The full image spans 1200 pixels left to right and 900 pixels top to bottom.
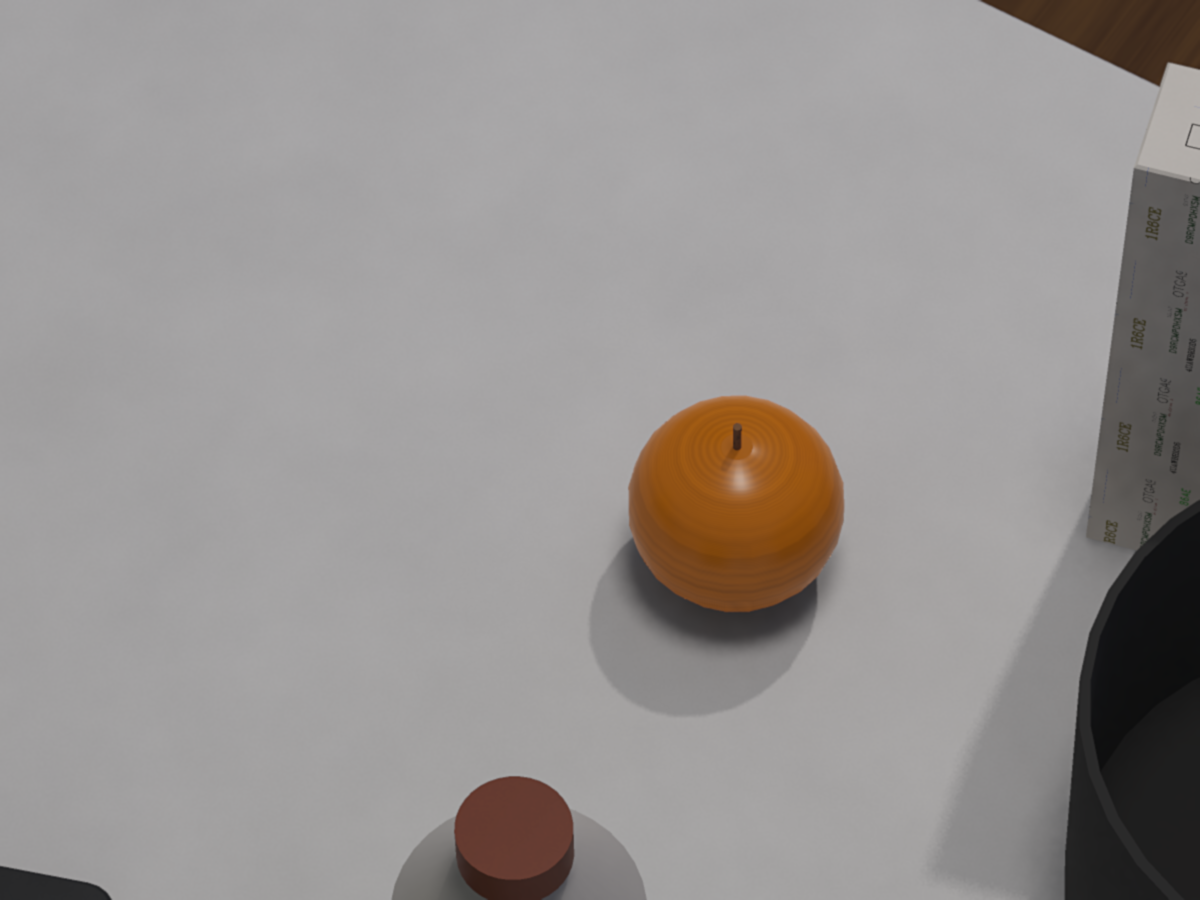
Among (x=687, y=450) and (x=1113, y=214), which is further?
(x=1113, y=214)

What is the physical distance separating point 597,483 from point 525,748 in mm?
95

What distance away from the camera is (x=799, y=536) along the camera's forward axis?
1341mm

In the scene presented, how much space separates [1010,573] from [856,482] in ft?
0.182

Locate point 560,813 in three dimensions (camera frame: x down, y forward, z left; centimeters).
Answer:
(9.1, 117.7, 1.0)

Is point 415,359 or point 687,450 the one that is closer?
point 687,450

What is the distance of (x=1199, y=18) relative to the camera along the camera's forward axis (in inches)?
94.41

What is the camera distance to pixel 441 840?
120.8 cm

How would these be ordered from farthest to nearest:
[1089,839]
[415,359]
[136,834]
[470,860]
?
1. [415,359]
2. [136,834]
3. [1089,839]
4. [470,860]

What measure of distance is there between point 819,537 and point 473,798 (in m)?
0.202

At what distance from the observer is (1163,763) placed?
4.407 ft

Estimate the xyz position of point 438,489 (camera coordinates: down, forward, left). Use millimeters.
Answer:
(12, 1406, 49)

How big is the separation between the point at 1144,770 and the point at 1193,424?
10.1 centimetres

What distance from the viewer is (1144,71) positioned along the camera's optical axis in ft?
7.804

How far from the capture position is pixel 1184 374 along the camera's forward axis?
1.311m

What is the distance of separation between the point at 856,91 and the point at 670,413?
138 millimetres

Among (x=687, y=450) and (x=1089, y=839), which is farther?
(x=687, y=450)

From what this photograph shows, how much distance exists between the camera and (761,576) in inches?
52.88

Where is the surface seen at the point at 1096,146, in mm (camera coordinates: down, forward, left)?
(-96, 1476, -157)

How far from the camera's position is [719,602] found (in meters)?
1.353

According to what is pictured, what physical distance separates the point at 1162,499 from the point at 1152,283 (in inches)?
4.00

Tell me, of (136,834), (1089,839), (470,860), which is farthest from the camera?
(136,834)

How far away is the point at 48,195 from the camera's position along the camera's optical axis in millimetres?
1471
